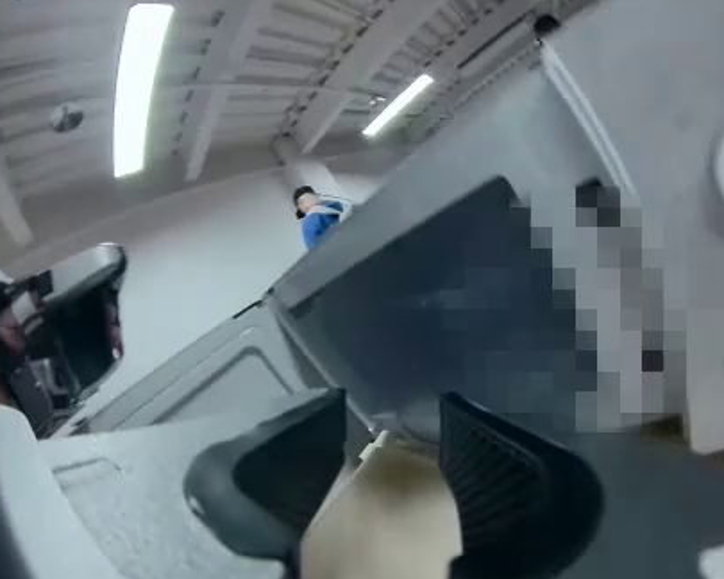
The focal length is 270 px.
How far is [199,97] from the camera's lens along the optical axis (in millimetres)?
1673

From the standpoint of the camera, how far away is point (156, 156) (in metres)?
2.105

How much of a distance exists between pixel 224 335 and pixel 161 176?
9.501 feet

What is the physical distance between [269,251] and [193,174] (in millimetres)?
1095

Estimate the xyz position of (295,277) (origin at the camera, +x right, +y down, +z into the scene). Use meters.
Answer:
(-0.061, -0.010, 0.247)

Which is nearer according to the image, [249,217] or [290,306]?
[290,306]

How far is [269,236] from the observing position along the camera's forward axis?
2812 millimetres

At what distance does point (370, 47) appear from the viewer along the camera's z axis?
207.8cm

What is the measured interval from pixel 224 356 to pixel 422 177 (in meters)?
0.248

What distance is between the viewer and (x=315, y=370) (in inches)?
12.11

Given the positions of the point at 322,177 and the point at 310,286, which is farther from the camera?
the point at 322,177

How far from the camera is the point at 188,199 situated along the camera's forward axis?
2.359 m

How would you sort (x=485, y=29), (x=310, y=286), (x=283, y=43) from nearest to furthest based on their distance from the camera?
(x=310, y=286) < (x=283, y=43) < (x=485, y=29)

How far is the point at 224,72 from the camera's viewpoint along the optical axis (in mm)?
1444

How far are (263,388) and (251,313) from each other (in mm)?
80

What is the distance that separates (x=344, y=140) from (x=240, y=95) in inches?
90.57

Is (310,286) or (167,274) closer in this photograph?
(310,286)

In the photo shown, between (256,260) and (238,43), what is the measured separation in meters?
1.893

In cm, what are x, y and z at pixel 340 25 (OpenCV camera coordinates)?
(-25.8, -235.7, 181.2)

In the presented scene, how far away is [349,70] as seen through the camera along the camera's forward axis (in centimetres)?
233.0

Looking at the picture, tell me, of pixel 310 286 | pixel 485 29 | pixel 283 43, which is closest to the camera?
pixel 310 286

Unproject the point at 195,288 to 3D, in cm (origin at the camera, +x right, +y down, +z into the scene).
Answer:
(-148.9, 1.2, 227.0)

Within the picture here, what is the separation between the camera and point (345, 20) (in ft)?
5.821
